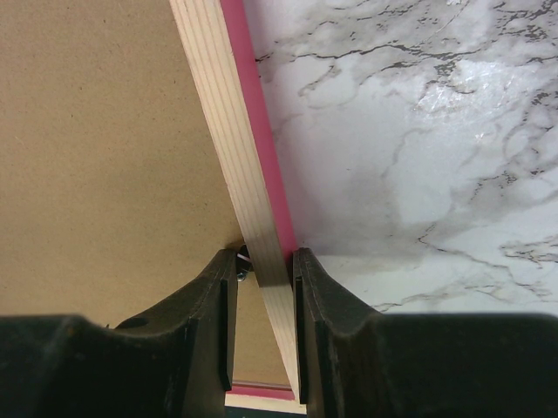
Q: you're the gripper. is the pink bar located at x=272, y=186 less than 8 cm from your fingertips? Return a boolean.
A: True
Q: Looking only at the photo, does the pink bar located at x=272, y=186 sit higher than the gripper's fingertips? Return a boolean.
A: True
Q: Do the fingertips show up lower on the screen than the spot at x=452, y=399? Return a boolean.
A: False
